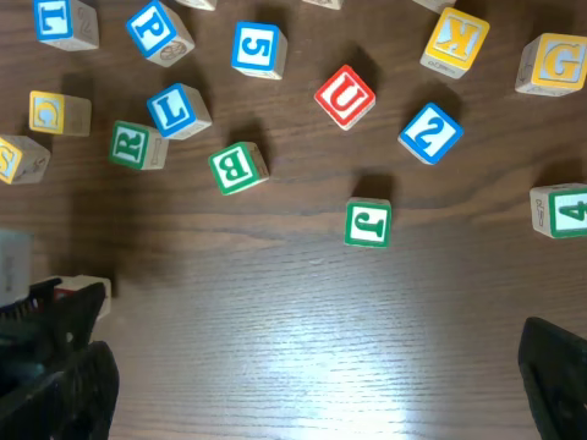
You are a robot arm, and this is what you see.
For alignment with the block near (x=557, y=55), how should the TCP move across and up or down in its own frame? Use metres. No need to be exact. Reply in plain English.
The in-plane displacement from the gripper axis to the block near (x=557, y=55) amounts to 0.15 m to the right and 0.06 m up.

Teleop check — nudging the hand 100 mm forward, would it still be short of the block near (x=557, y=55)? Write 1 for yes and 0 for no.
1

